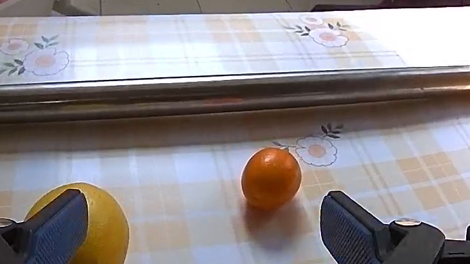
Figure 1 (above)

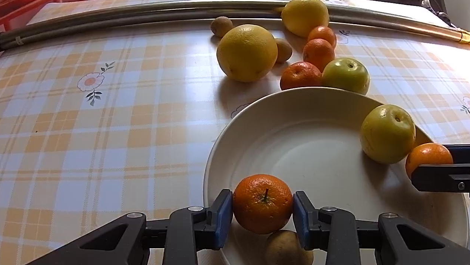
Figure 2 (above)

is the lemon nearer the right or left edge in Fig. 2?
right
